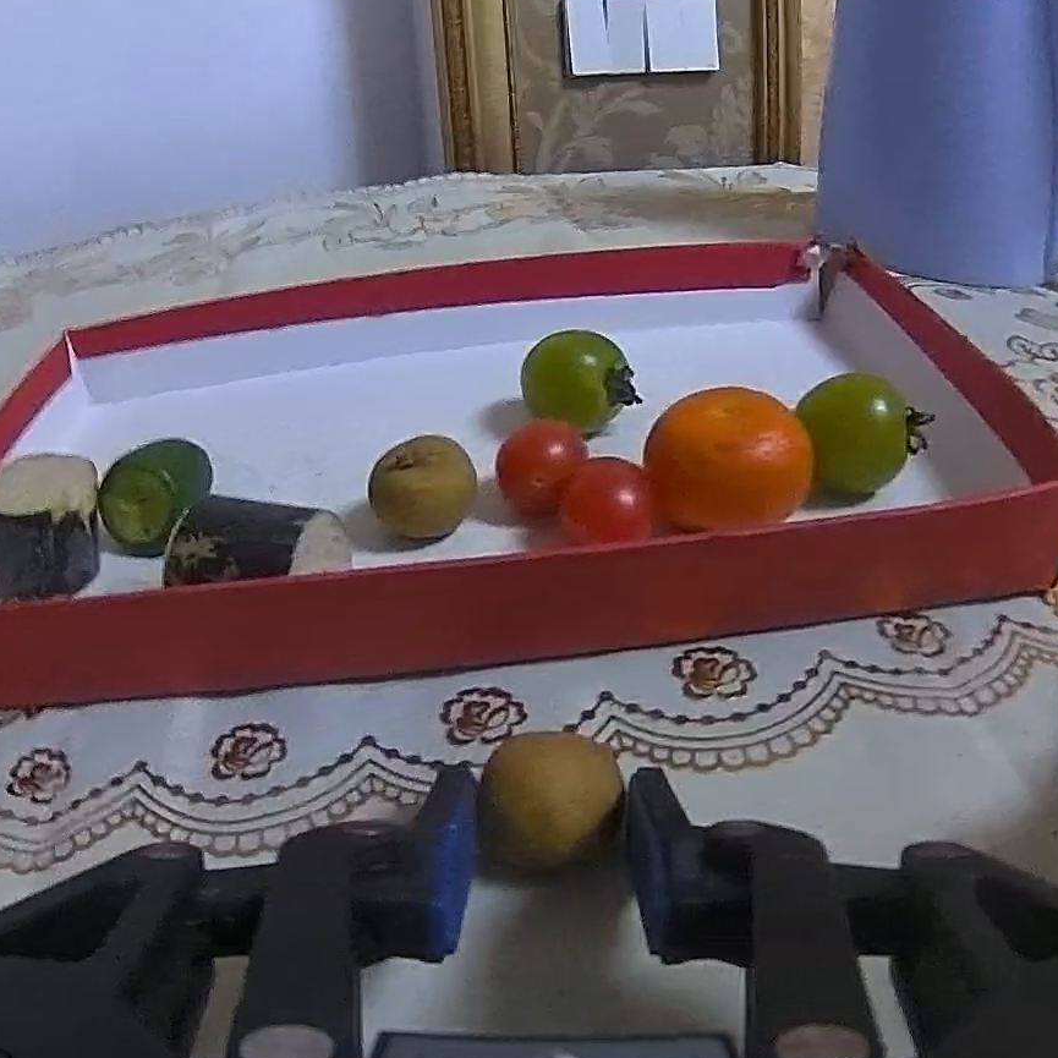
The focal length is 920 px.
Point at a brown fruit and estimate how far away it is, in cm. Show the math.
Location: (551, 800)
Endpoints: (552, 732), (552, 872)
Size in the image = 872 - 732 = 140 px
Real size: about 2.4 cm
Distance = focal length * real size / size in the image = 920 * 2.4 / 140 = 15.8 cm
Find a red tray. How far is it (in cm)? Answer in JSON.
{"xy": [459, 639], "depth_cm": 19.8}
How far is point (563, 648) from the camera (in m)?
0.205
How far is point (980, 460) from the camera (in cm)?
25.3
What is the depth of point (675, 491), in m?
0.232
